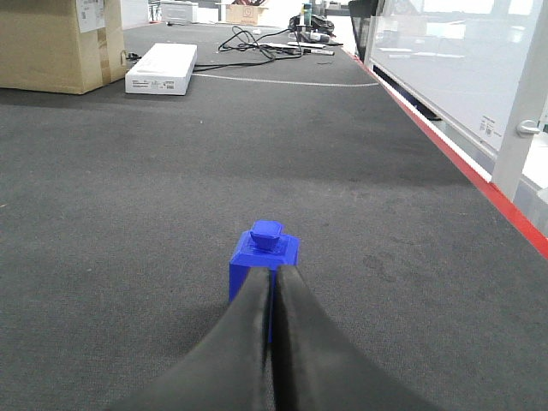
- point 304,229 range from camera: 48.7 cm
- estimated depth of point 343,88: 124.0 cm
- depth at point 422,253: 45.6 cm
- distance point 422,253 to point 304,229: 13.0 cm
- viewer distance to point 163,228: 47.3 cm
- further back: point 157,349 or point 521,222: point 521,222
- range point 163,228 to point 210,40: 186.5 cm
